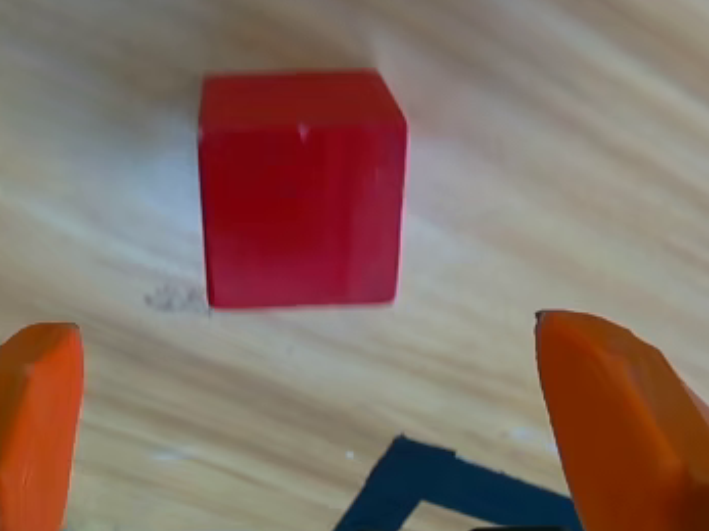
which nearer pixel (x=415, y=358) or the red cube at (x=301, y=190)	red cube at (x=301, y=190)
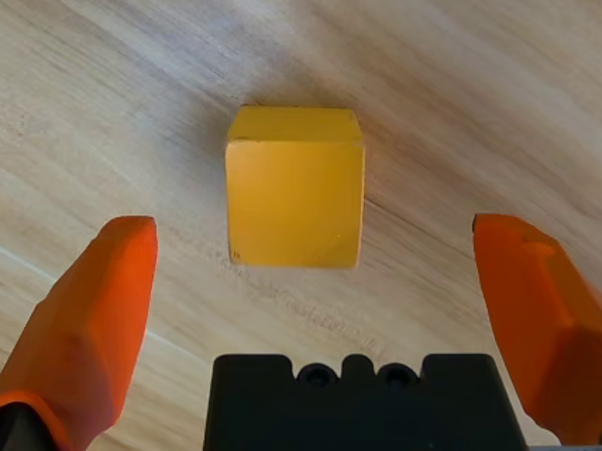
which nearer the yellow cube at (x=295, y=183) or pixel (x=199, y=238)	yellow cube at (x=295, y=183)
